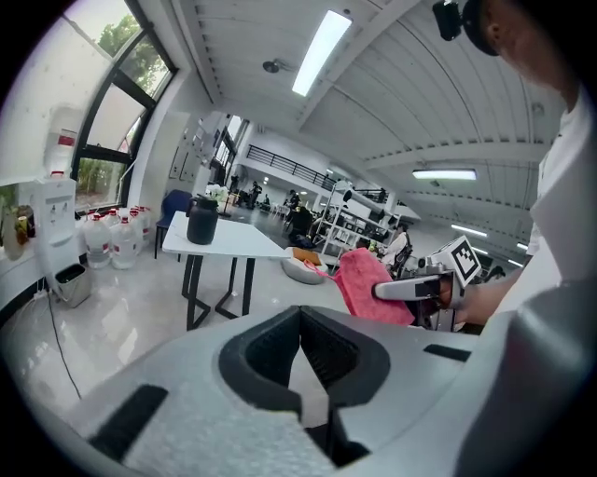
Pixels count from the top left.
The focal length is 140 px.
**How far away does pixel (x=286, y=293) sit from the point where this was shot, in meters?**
1.817 meters

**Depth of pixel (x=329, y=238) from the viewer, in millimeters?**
3028 millimeters

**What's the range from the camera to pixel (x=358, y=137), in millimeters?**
2412 millimeters

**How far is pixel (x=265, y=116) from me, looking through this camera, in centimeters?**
246.0 centimeters

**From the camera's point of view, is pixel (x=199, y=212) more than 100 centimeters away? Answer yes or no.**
No

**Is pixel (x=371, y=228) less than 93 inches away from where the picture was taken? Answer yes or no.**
No

